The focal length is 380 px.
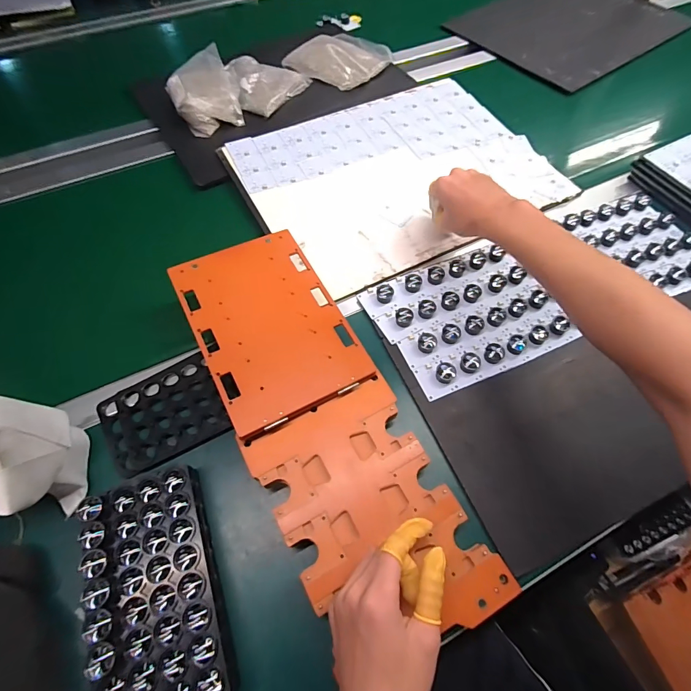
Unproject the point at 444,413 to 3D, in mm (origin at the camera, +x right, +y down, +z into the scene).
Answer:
(115, 79, 440)

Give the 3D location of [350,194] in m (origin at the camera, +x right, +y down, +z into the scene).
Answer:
(0.007, -0.239, 0.601)

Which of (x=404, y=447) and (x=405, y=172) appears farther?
(x=405, y=172)

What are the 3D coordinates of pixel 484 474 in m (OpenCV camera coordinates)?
(0.152, 0.142, 0.415)

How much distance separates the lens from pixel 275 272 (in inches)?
18.20

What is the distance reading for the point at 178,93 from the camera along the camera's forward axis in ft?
2.16

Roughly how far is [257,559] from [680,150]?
32.99 inches

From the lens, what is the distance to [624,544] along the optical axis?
2.686 feet

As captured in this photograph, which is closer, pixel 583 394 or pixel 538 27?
pixel 583 394

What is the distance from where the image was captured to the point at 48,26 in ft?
2.88

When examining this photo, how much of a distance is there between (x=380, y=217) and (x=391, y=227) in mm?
25

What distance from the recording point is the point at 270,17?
1.06 m

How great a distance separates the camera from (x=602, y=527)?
384 millimetres

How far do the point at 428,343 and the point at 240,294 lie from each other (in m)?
0.23

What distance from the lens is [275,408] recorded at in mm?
388

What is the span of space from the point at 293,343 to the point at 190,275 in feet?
0.51

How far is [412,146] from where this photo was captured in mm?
645

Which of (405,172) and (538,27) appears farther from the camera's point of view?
(538,27)

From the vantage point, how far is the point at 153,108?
0.70 meters

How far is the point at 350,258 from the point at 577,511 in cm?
40.7

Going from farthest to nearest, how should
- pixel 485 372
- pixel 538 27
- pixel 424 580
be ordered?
1. pixel 538 27
2. pixel 485 372
3. pixel 424 580

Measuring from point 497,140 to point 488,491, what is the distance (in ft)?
1.93

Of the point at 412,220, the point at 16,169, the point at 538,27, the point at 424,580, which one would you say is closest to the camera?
the point at 424,580
